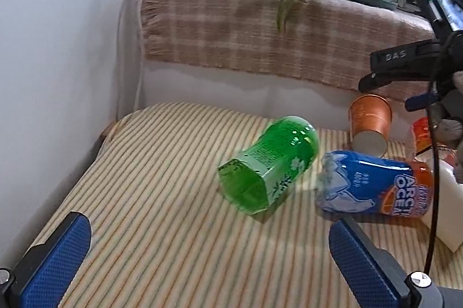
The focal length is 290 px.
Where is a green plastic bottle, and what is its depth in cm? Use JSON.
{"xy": [288, 142], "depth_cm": 28.7}
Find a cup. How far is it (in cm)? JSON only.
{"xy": [371, 115], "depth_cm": 35.2}
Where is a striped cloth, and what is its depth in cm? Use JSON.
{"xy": [194, 301], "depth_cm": 19.8}
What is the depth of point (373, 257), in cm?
7.5
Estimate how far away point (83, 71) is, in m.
0.360
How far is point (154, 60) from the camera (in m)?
0.467
